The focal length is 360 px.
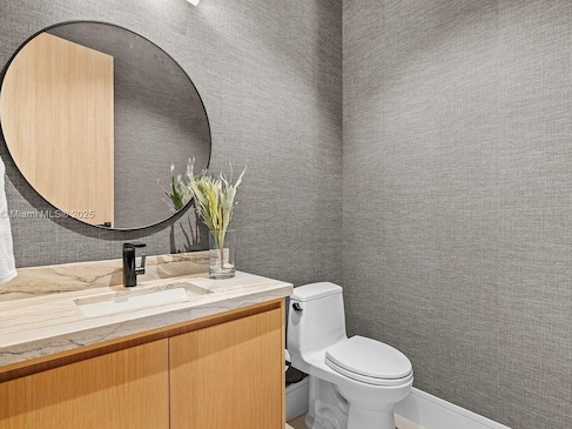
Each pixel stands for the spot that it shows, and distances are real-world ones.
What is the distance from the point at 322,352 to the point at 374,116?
1338 millimetres

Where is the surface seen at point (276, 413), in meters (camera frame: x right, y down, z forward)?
(-0.03, 0.74, 1.35)

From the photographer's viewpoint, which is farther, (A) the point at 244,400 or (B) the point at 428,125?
(B) the point at 428,125

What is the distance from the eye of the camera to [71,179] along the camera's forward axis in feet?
4.52

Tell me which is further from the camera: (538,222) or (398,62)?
(398,62)

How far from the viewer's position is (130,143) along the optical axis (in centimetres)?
152

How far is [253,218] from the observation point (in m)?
1.84

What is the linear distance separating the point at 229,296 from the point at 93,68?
998 millimetres

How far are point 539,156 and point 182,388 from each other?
63.2 inches

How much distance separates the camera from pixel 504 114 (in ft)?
5.07

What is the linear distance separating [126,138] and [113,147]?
0.06 m

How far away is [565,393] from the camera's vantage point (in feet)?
4.56

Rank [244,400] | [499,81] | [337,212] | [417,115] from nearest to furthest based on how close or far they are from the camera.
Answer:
1. [244,400]
2. [499,81]
3. [417,115]
4. [337,212]

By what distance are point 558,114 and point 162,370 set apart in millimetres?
1721

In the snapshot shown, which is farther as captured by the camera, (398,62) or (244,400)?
(398,62)

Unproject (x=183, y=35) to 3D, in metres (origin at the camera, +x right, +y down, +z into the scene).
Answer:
(-0.44, -0.78, 1.63)

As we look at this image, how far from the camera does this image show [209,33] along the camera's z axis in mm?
1703

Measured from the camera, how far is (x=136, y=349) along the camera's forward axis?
1010 millimetres

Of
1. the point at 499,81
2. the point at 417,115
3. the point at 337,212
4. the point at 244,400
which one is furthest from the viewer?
the point at 337,212

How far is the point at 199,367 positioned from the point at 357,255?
1287mm

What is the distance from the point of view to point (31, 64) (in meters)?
1.30

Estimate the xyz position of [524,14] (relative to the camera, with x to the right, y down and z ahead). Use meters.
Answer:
(1.04, -0.87, 1.48)

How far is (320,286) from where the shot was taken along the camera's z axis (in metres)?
1.99
